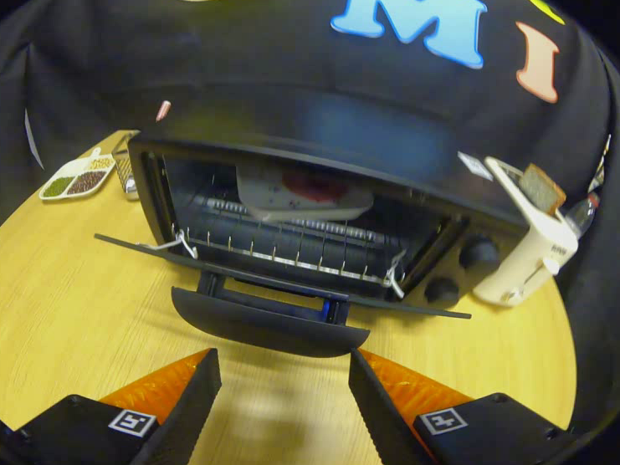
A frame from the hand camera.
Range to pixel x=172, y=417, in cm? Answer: 6.2
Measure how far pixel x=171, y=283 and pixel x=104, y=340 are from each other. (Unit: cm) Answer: 11.3
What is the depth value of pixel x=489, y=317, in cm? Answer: 30.3
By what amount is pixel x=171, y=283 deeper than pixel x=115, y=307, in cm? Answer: 4.8
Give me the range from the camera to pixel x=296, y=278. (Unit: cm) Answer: 27.1
